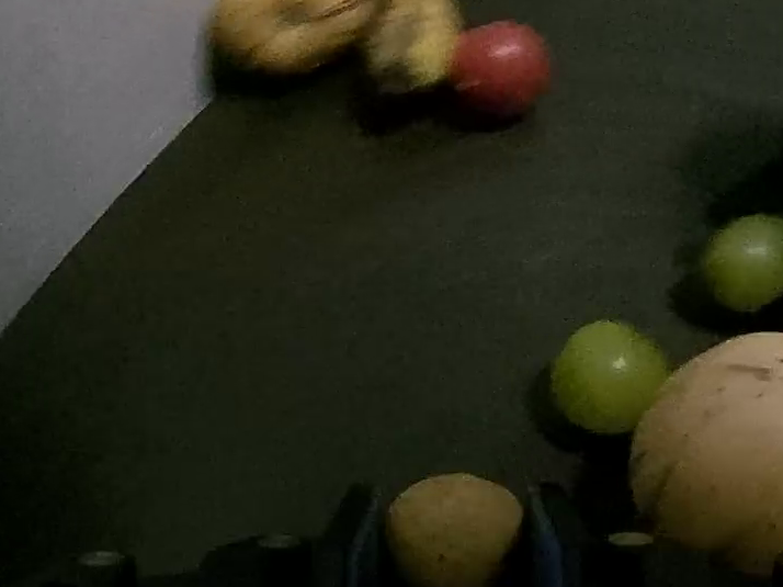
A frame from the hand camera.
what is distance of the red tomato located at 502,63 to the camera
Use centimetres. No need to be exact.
27 cm
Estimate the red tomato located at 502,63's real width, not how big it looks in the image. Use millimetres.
34 mm
